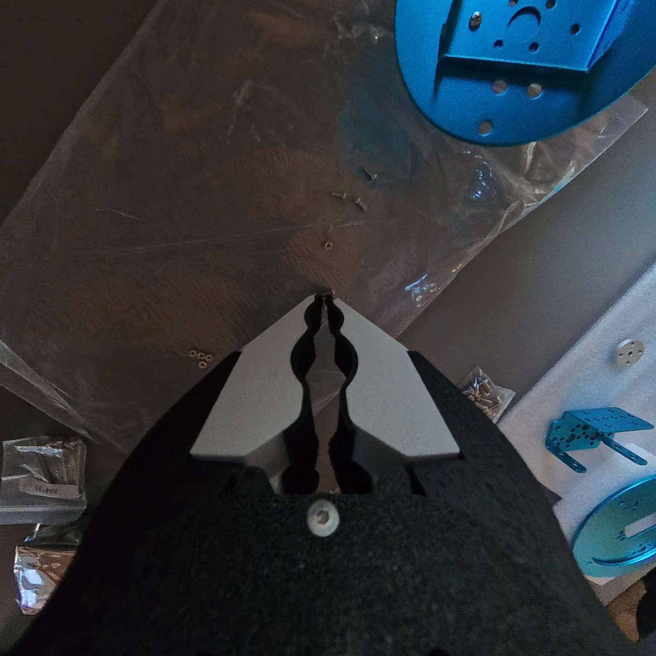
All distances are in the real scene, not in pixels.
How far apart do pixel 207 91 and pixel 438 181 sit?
11.4 cm

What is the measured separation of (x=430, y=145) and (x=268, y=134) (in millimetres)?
79

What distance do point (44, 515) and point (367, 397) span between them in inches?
8.18

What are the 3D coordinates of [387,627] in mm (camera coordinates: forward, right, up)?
(38, 8, -42)

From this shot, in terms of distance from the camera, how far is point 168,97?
0.382ft

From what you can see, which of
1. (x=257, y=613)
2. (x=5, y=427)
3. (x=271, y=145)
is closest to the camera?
(x=257, y=613)

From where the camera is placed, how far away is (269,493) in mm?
56

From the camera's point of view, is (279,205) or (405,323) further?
(405,323)

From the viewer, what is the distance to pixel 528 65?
8.1cm

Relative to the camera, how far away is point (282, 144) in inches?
5.04

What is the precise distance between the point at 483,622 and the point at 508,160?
0.171 meters

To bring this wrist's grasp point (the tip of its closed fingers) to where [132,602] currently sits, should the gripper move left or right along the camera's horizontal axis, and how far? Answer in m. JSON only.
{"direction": "left", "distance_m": 0.028}

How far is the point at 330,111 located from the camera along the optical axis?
0.127 metres

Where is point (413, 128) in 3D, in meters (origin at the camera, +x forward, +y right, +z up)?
(0.134, 0.042, 0.097)

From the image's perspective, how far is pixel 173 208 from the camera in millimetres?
130

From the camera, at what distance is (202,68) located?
0.378ft

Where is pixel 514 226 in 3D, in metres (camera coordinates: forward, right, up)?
(0.158, 0.107, 0.058)

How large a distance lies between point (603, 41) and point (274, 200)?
0.392 feet

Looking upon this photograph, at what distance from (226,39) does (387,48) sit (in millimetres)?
69

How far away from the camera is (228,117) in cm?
12.2

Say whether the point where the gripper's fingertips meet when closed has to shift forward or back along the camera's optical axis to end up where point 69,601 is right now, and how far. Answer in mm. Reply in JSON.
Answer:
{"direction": "back", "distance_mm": 109}

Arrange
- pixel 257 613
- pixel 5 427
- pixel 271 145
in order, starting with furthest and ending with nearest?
pixel 5 427 > pixel 271 145 > pixel 257 613

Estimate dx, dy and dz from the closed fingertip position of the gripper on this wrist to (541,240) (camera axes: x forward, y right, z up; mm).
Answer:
(10, 127, 36)

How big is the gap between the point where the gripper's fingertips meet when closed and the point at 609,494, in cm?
26.8

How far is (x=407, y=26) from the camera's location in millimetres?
88

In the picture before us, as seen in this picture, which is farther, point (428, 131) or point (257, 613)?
point (428, 131)

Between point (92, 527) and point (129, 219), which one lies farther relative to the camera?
point (129, 219)
